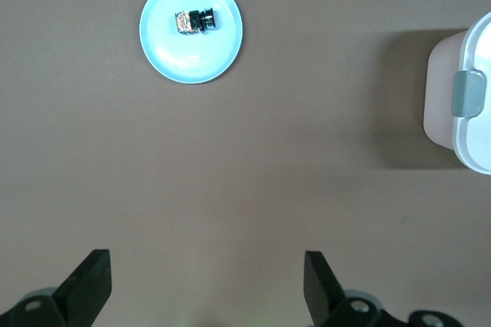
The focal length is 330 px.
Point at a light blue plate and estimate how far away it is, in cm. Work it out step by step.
Location: (200, 56)
Edges: (138, 30), (242, 30)
Span in the image = 242 − 138 = 104 px
Physical span ≈ 18.6 cm
Distance = focal length × physical span ÷ span in the image = 330 × 18.6 ÷ 104 = 59.0 cm
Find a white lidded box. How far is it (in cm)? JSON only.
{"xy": [473, 103], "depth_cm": 45.6}
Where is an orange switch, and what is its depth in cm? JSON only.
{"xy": [195, 20], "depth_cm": 57.7}
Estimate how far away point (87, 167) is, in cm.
65.5
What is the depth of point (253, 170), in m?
0.64
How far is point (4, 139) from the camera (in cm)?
65.0
